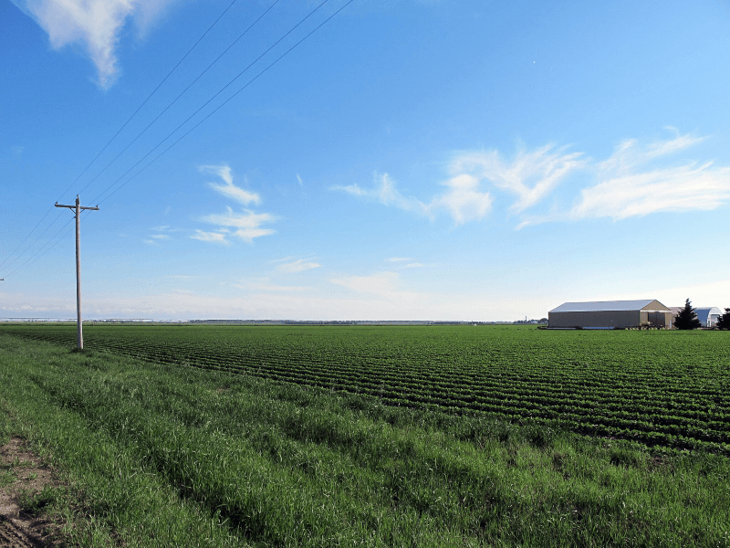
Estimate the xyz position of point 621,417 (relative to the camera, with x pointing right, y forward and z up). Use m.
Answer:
(7.29, 11.23, -4.08)

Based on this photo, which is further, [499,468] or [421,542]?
[499,468]

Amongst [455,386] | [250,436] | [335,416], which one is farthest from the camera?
[455,386]

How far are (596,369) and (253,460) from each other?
21.2m

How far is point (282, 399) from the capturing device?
12.5m

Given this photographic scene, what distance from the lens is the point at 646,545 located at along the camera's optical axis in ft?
14.2

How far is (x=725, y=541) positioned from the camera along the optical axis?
434 cm

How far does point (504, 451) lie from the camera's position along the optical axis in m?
7.48

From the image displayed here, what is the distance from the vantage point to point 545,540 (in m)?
4.44

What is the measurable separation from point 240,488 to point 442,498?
2712 mm

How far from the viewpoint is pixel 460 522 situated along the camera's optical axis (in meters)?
4.85

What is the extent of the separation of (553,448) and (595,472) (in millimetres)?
1509

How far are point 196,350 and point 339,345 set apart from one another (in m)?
13.8

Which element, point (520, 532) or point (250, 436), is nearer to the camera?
point (520, 532)

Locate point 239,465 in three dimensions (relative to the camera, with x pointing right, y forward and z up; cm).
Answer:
(-194, 612, -296)

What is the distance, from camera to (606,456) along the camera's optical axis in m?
7.38

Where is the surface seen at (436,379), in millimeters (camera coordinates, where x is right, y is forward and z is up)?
(3344, 18484, -4920)

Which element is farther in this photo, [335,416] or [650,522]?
[335,416]

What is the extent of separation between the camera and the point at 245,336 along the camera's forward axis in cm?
6419

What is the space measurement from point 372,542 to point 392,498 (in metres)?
1.33

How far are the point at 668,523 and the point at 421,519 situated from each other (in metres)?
2.92

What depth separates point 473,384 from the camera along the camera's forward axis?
17062mm

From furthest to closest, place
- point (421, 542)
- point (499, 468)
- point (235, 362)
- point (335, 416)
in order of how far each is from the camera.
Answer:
point (235, 362), point (335, 416), point (499, 468), point (421, 542)
